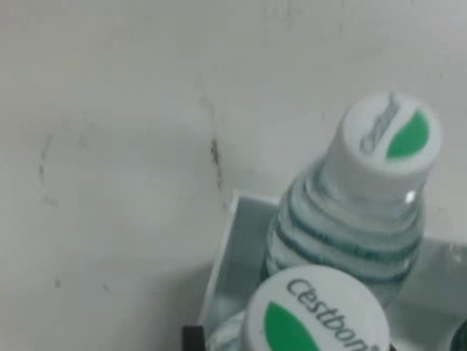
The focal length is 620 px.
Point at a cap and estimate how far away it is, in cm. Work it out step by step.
Location: (384, 149)
Endpoints: (360, 196), (410, 95)
Span in the image = √((410 - 360)² + (196 - 95)²) = 113 px
Real span ≈ 3.6 cm
Depth = focal length × real span / span in the image = 620 × 3.6 / 113 = 19.8 cm
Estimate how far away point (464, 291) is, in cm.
34.3
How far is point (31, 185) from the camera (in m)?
0.42
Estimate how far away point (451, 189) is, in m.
0.41
